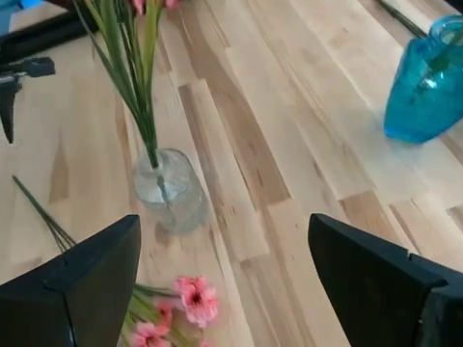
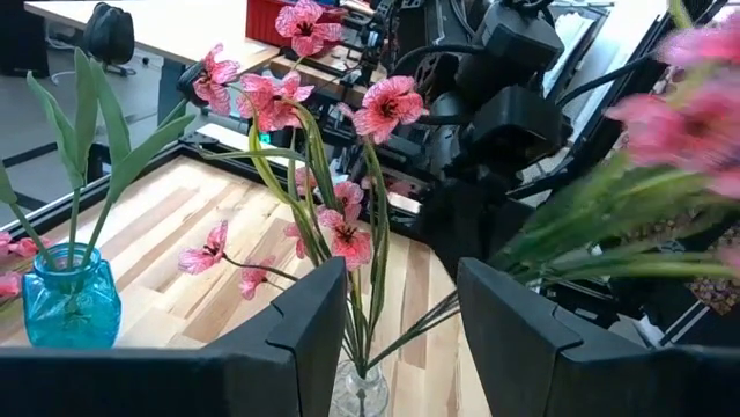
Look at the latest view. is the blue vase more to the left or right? Left
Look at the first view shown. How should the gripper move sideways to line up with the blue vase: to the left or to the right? Right
